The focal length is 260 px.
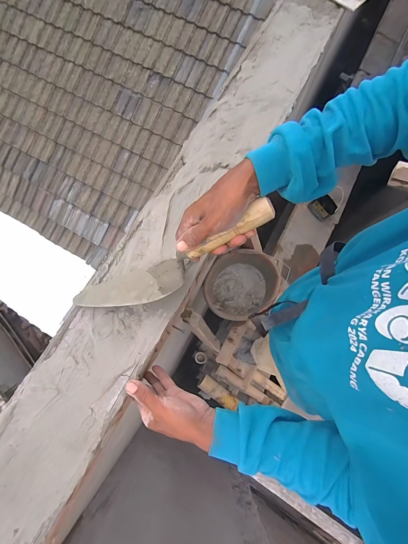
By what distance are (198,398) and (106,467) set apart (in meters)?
1.101

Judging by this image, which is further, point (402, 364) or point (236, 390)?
point (236, 390)

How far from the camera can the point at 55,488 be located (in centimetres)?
35.7

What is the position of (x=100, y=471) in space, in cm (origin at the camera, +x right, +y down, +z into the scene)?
(-44.9, 86.3, 113.5)

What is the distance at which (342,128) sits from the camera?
0.277 meters

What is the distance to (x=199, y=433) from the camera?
358mm

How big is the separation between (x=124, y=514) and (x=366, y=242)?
4.190 ft

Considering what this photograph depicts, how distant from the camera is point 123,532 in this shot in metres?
0.932

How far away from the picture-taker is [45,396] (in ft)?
1.267

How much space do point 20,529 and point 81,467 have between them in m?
0.101

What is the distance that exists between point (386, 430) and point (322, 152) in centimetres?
28.2

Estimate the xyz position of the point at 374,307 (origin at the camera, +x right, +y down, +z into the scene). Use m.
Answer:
(0.182, 0.038, 0.281)

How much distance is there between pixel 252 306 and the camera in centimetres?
88.5

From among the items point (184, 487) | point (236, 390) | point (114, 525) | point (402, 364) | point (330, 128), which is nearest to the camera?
point (402, 364)

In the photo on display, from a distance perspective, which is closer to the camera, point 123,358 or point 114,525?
point 123,358

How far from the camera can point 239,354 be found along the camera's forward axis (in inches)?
48.71

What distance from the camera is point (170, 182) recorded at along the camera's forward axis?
1.596 feet

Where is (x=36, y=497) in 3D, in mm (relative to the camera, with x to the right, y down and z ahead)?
(-226, 305, 355)

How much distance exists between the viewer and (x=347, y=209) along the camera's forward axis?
2127mm

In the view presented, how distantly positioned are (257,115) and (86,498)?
1367mm

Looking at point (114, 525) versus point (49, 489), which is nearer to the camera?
point (49, 489)

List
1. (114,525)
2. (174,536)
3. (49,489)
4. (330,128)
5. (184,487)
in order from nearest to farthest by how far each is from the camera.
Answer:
(330,128)
(49,489)
(114,525)
(174,536)
(184,487)

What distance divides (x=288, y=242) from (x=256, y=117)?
5.258ft
